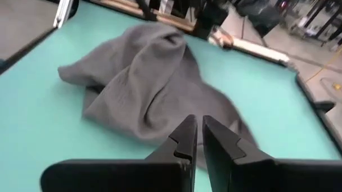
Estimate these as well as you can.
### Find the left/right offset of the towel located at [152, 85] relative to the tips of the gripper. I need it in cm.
Left by 6.5 cm.

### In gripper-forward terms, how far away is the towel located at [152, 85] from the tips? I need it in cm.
21.5 cm.

